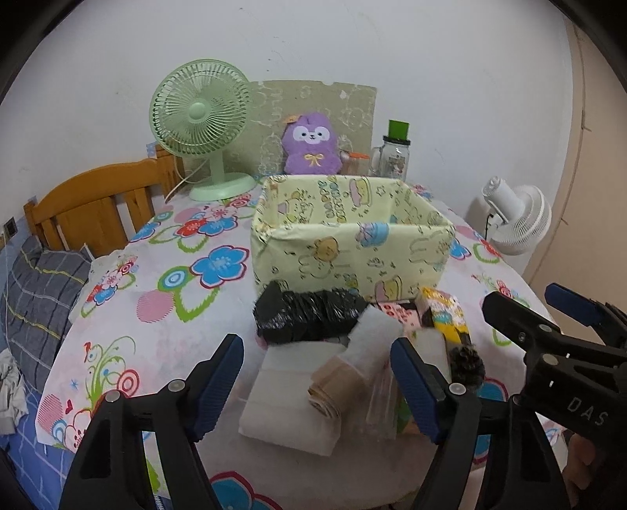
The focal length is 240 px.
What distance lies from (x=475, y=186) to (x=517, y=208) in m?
0.205

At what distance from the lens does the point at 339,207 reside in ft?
1.092

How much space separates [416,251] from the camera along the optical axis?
0.703ft

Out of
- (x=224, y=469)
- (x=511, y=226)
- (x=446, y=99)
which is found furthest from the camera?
(x=511, y=226)

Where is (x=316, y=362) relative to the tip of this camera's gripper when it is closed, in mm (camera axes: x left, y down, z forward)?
(0, 31, 42)

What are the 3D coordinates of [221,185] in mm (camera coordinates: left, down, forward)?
(225, -209, 515)

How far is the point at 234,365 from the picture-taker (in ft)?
0.325

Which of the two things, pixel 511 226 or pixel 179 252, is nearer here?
pixel 179 252

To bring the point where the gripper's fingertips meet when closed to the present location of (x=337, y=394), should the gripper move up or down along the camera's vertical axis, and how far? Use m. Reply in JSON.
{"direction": "down", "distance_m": 0.040}

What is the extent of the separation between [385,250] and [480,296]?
0.597 ft

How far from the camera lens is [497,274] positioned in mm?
316

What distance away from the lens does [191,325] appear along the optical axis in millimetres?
228

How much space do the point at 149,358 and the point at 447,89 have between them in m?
0.943

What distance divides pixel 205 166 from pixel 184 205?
0.199 m

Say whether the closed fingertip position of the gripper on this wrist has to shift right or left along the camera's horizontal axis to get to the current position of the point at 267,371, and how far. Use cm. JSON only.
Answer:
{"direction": "left", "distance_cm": 3.7}

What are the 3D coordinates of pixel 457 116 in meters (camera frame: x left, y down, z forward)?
(-0.467, -0.519, 0.568)

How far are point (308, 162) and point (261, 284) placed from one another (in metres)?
0.405

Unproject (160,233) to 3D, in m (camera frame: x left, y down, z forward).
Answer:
(0.290, -0.076, 0.379)

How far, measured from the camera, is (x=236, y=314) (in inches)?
9.61

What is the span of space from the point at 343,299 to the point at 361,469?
14.7cm

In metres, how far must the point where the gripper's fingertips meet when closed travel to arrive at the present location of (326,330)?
0.078

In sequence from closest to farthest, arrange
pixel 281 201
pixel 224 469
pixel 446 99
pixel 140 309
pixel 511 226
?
pixel 224 469
pixel 140 309
pixel 281 201
pixel 446 99
pixel 511 226

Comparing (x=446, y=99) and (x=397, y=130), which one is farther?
(x=446, y=99)

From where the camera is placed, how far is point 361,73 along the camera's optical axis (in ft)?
1.606

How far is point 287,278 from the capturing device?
21.7 centimetres

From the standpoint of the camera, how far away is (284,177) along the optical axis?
0.988 ft

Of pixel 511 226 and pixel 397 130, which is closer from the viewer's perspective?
pixel 397 130
